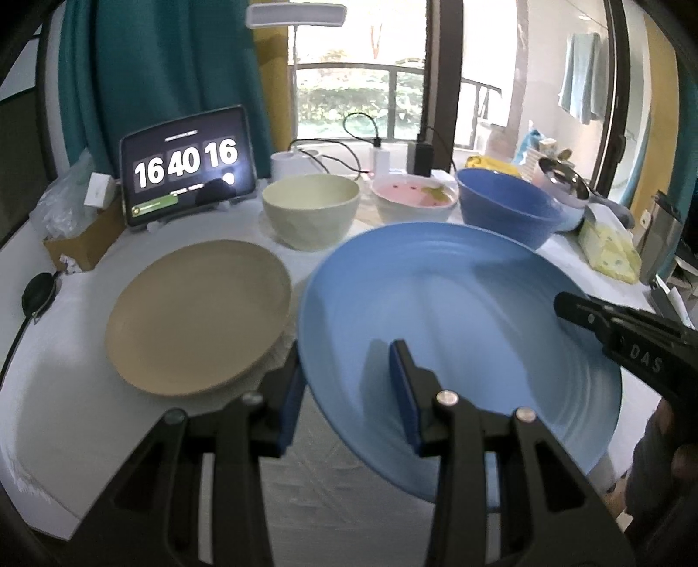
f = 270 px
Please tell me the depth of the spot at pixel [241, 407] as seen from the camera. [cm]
That's 7.3 centimeters.
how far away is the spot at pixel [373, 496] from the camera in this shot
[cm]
Roughly 12.4 centimeters.
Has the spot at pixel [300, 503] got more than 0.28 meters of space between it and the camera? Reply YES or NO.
NO.
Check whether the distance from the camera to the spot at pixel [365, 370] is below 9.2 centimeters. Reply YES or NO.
NO.
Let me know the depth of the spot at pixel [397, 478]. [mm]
It's roughly 67 millimeters from the lens.
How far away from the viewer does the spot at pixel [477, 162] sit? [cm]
I'd say 45.2 centimeters.
